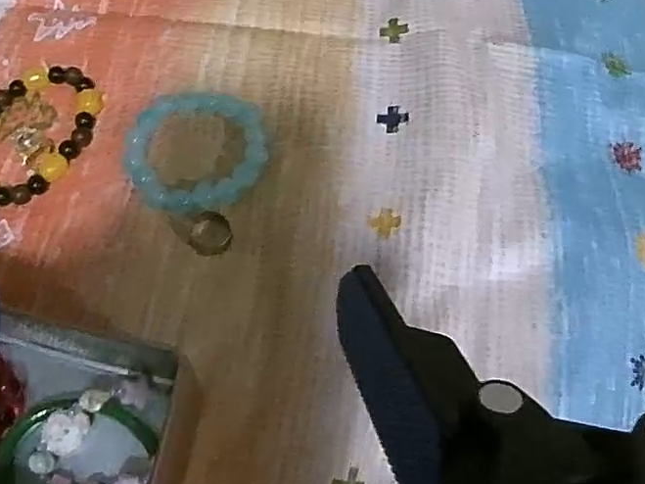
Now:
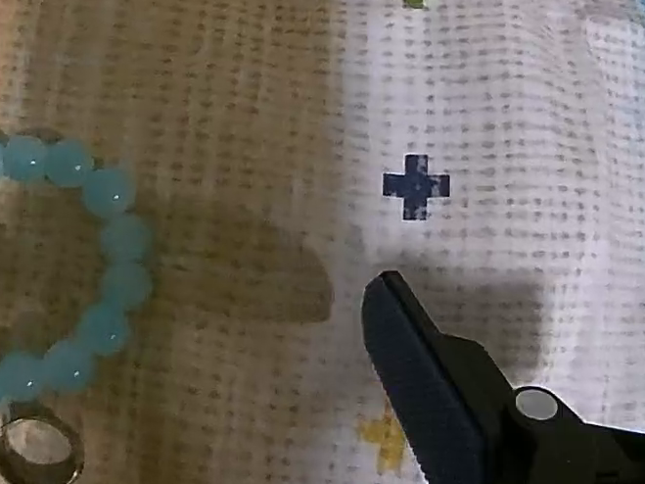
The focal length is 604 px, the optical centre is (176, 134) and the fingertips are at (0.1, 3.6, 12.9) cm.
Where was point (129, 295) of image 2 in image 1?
[258, 158]
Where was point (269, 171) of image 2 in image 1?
[325, 108]
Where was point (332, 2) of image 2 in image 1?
[355, 39]
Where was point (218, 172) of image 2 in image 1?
[300, 108]
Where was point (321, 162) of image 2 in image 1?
[348, 105]
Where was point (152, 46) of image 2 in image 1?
[267, 57]
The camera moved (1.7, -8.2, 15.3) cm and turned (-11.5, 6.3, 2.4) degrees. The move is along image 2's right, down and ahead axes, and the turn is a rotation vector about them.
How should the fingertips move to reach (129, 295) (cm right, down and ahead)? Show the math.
Match in image 1: (258, 158)
Lens distortion: small
With the camera's turn undone = (258, 158) rotated by (11.5, -6.3, -2.4) degrees = (190, 34)
Disparity in y = 34 - 295 = -261 px
Pixels from centre = 34 - 134 = -100 px
Depth = (focal length × move down - pixels from centre × move ahead) / disparity = (604 × (-8.2) - (-100) × 15.3) / (-261) = (-4952.8 - (-1530)) / (-261) = -3422.8 / (-261) = 13.1 cm
Right of the camera = (x - centre x) × depth / focal length = (129 - 176) × 13.1 / 604 = -1.0 cm
Down from the camera = (y - centre y) × depth / focal length = (295 - 134) × 13.1 / 604 = 3.5 cm
Offset = (right, down, depth) - fingertips = (-1.0, 3.5, 13.1) - (0.1, 3.6, 12.9) = (-1.1, -0.1, 0.2) cm
Between the fingers? yes
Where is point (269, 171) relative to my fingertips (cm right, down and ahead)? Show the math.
Match in image 1: (325, 108)
Lens distortion: small
With the camera's turn undone = (325, 108) rotated by (11.5, -6.3, -2.4) degrees = (256, -19)
Disparity in y = -19 - 171 = -190 px
Pixels from centre = -19 - 134 = -153 px
Depth = (focal length × move down - pixels from centre × move ahead) / disparity = (604 × (-8.2) - (-153) × 15.3) / (-190) = (-4952.8 - (-2340.9)) / (-190) = -2611.9 / (-190) = 13.7 cm
Right of the camera = (x - centre x) × depth / focal length = (269 - 176) × 13.7 / 604 = 2.1 cm
Down from the camera = (y - centre y) × depth / focal length = (171 - 134) × 13.7 / 604 = 0.8 cm
Offset = (right, down, depth) - fingertips = (2.1, 0.8, 13.7) - (0.1, 3.6, 12.9) = (2.0, -2.8, 0.8) cm
Between the fingers? no
